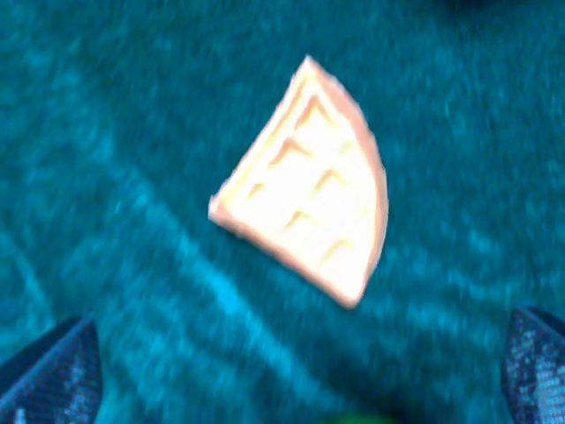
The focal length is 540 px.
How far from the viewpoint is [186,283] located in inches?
10.91

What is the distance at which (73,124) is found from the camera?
0.867 feet

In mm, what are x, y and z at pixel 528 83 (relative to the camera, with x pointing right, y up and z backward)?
(112, 59, -249)

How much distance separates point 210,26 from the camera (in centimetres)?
25.2

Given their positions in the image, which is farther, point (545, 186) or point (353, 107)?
point (545, 186)

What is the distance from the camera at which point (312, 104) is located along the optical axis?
8.88 inches

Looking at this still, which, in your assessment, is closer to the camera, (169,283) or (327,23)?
(327,23)

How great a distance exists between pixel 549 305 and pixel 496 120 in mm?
96

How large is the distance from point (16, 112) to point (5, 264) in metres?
0.079

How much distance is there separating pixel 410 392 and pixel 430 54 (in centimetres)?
17.0

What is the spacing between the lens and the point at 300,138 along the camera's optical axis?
23.1cm

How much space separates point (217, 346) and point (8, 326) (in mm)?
112

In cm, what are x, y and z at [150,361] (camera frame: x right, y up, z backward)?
(-7.1, -7.9, -28.8)

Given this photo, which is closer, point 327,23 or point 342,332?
point 327,23

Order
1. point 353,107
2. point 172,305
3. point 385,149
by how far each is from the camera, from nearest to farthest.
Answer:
point 353,107, point 385,149, point 172,305

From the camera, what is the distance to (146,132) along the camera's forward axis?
263 millimetres

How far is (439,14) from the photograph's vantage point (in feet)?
0.805

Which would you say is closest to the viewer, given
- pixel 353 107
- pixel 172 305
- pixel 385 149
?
pixel 353 107

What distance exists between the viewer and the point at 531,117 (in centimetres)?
25.2

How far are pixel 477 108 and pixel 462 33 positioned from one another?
0.035 metres

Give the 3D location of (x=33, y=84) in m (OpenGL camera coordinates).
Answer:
(-0.121, 0.062, -0.262)

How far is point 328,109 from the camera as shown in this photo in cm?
22.4

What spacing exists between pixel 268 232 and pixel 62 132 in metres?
0.114
